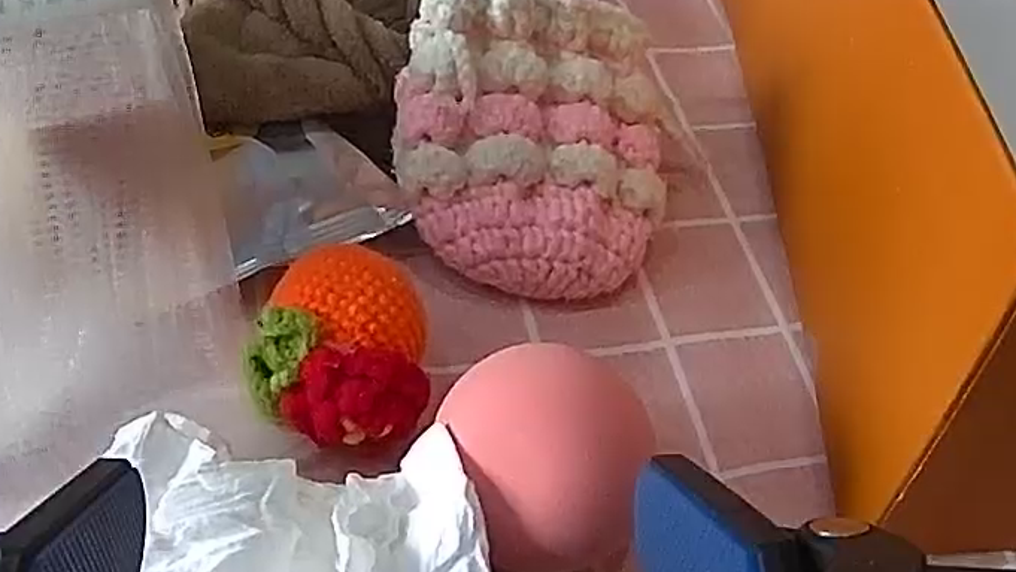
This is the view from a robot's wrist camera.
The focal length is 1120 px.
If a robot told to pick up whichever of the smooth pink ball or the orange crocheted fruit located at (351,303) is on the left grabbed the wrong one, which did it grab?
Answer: The smooth pink ball
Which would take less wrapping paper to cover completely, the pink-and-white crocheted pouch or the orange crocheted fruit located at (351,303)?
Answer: The orange crocheted fruit
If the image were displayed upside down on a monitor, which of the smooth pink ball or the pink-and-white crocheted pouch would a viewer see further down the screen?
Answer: The pink-and-white crocheted pouch
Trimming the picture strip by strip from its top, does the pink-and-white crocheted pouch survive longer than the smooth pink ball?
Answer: No
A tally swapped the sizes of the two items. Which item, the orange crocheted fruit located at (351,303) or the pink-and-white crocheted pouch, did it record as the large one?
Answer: The orange crocheted fruit
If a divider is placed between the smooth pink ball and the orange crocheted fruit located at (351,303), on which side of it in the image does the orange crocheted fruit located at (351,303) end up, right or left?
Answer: Left
